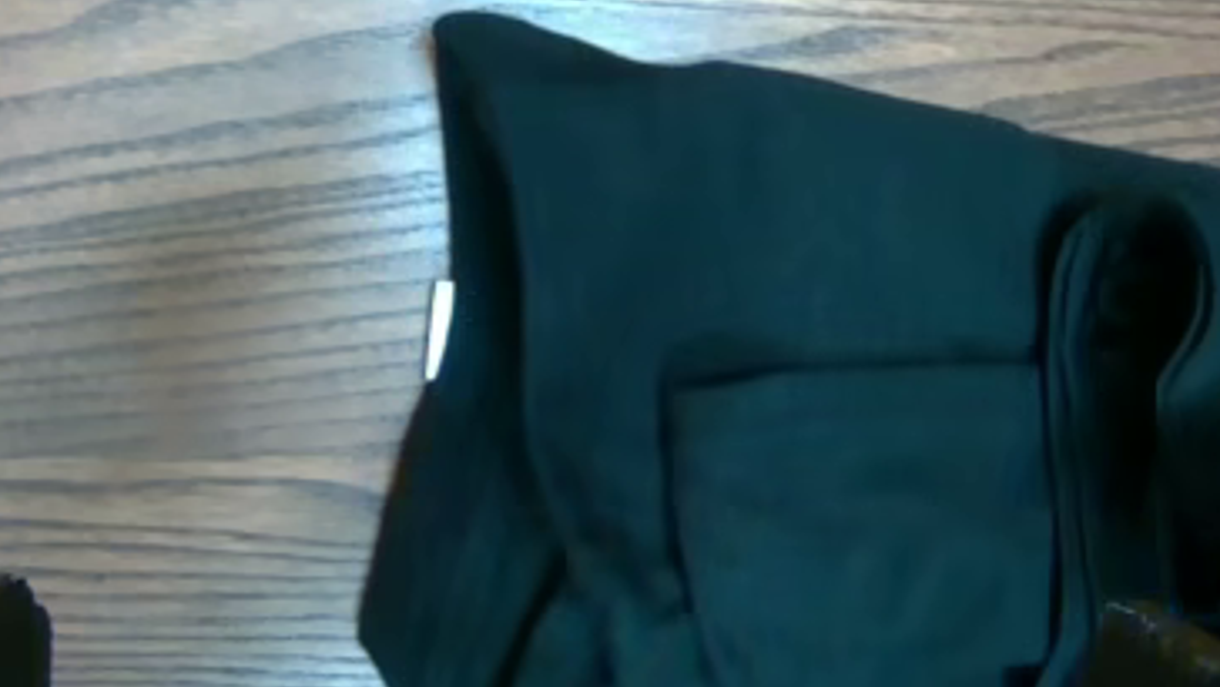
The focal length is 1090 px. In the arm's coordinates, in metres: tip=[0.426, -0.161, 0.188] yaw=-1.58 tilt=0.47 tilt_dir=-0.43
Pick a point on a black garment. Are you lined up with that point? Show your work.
Black garment: pixel (913, 373)
Where the gripper would land: (417, 358)
Error right in the picture ≈ 0.134 m
Error up in the picture ≈ -0.005 m
Picture right, in the arm's axes = (cos(yaw), sin(yaw)) = (cos(-1.58), sin(-1.58)) = (-0.009, -1.000)
Picture up, in the arm's axes = (-sin(yaw), cos(yaw)) = (1.000, -0.009)
Move = error right × picture right + error up × picture up = 0.134 × (-0.009, -1.000) + (-0.005) × (1.000, -0.009) = (-0.006, -0.134) m
Target = tip + move = (0.426, -0.161) + (-0.006, -0.134) = (0.420, -0.295) m
Length of the move = √((-0.006)² + (-0.134)²) = 0.134 m
Lined up (within 0.02 m)? 0.134 ≥ 0.02, so no
